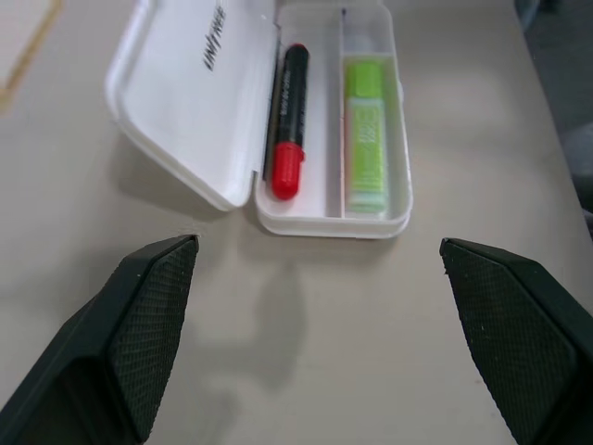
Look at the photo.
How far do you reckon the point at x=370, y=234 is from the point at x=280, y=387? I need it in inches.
Best guess: 3.6 in.
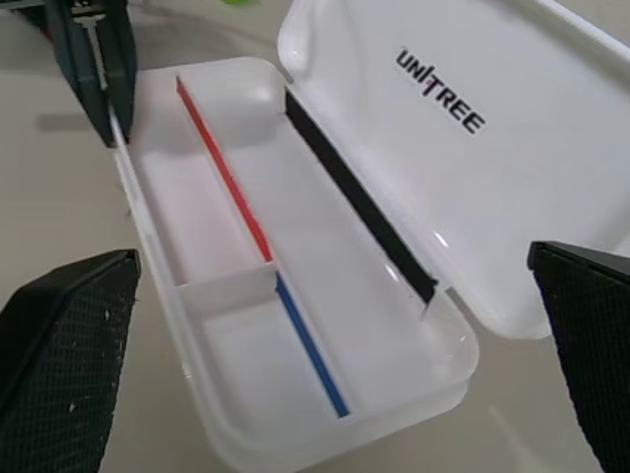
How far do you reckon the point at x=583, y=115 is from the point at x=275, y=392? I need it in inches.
Best guess: 5.9 in.
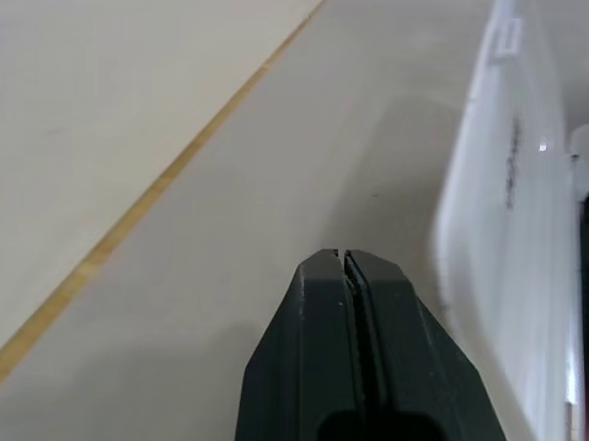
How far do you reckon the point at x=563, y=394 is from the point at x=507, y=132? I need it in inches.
Best guess: 3.4 in.
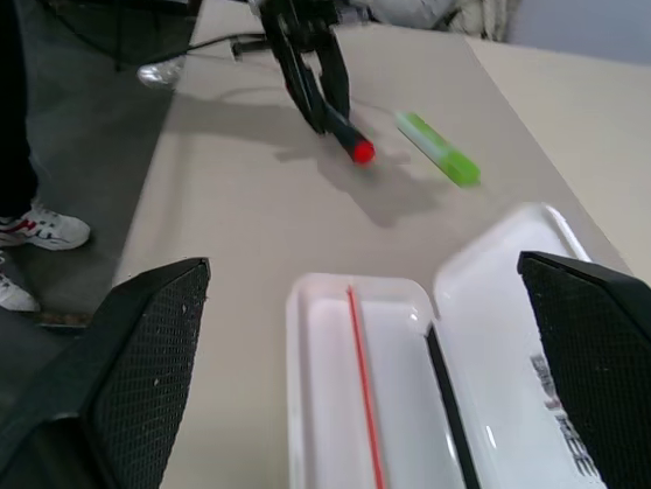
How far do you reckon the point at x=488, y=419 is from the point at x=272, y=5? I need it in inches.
Best guess: 11.4 in.
